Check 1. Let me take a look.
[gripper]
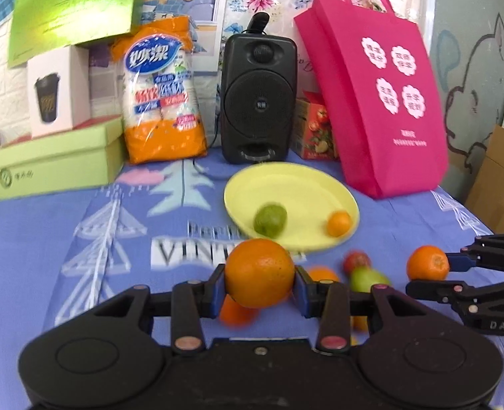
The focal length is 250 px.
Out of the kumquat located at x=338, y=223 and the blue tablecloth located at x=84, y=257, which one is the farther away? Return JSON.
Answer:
{"estimate": "kumquat"}
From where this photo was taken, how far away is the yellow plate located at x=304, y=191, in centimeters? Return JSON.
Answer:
{"estimate_cm": 38.0}
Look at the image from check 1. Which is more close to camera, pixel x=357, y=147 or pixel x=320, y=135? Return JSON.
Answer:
{"estimate": "pixel x=357, y=147"}
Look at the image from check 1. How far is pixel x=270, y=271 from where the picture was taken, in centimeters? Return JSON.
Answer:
{"estimate_cm": 12.6}
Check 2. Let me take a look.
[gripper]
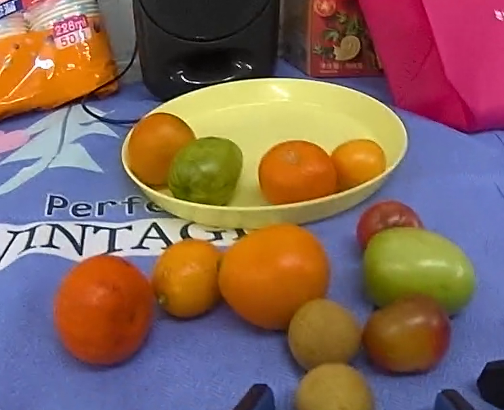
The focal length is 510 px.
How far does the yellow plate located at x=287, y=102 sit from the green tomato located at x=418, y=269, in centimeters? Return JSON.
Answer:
{"estimate_cm": 24.0}
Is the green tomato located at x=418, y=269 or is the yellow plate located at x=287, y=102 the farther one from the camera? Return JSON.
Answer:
{"estimate": "yellow plate"}
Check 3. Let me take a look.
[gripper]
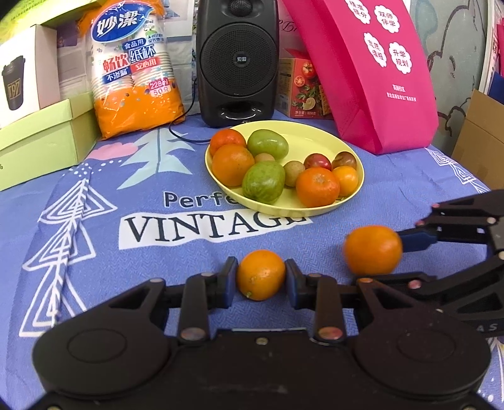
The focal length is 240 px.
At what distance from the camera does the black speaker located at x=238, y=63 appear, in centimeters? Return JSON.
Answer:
{"estimate_cm": 29.5}
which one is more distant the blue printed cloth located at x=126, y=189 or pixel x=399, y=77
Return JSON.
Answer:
{"estimate": "pixel x=399, y=77"}
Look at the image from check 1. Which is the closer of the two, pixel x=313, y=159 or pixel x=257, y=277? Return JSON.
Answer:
{"estimate": "pixel x=257, y=277"}
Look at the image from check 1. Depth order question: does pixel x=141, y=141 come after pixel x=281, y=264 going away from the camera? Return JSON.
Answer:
{"estimate": true}
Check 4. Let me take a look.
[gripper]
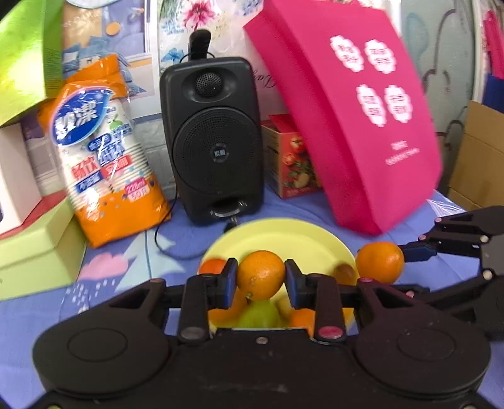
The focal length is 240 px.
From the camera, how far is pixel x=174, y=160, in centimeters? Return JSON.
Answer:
{"estimate_cm": 28.2}
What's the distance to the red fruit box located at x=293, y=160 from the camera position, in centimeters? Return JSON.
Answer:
{"estimate_cm": 35.7}
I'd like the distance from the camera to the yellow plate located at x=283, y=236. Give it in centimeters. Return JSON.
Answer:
{"estimate_cm": 31.4}
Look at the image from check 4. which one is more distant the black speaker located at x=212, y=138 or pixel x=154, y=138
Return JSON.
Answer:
{"estimate": "pixel x=154, y=138"}
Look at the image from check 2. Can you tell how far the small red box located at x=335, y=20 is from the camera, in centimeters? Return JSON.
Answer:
{"estimate_cm": 44.7}
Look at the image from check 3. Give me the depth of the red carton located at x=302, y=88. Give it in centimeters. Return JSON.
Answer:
{"estimate_cm": 36.6}
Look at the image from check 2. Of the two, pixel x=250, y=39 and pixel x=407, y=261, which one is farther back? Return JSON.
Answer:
{"estimate": "pixel x=250, y=39"}
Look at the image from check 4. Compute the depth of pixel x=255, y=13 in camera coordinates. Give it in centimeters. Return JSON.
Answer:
{"estimate_cm": 31.3}
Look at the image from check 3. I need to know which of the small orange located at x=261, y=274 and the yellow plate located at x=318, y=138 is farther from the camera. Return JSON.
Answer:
{"estimate": "yellow plate"}
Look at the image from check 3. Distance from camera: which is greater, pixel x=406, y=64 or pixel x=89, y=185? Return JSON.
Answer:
{"estimate": "pixel x=406, y=64"}
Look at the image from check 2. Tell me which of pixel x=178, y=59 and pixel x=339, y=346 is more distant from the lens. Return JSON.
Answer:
{"estimate": "pixel x=178, y=59"}
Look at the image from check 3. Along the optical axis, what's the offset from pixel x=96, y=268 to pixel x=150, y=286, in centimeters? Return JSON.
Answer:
{"estimate_cm": -5.5}
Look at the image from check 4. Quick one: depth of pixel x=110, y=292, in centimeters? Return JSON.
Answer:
{"estimate_cm": 23.8}
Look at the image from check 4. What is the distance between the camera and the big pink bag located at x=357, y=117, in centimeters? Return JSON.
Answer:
{"estimate_cm": 28.1}
